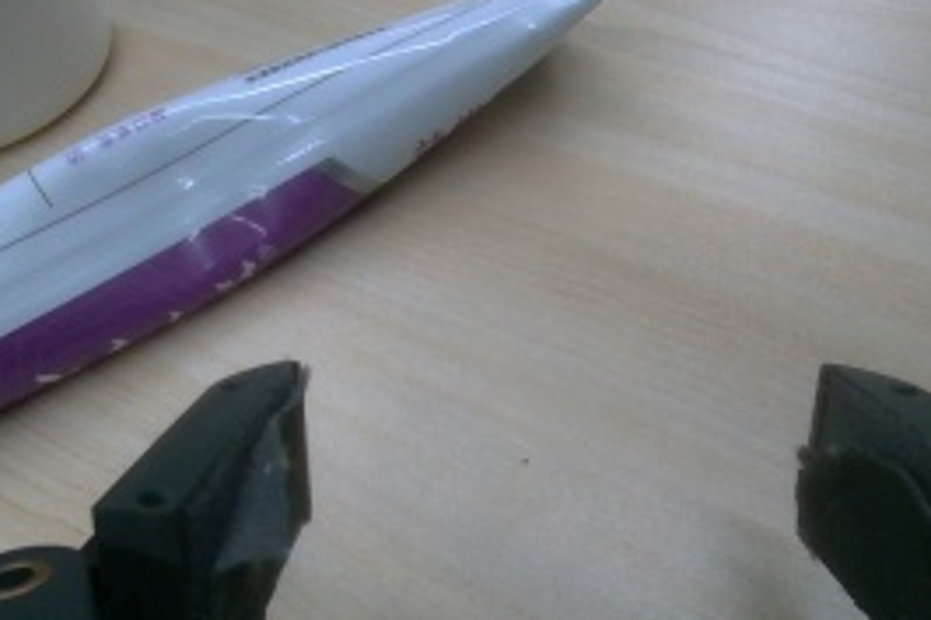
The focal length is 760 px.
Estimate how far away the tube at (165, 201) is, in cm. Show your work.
Real size ≈ 3.7 cm
Edge pixels: (124, 119), (215, 300)
Apparent size = √((215 − 124)² + (300 − 119)²) = 203 px
Distance from the camera = focal length × real size ÷ apparent size = 760 × 3.7 ÷ 203 = 13.9 cm
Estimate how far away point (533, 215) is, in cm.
16.1
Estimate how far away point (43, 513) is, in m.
0.137
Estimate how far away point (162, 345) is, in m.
0.153
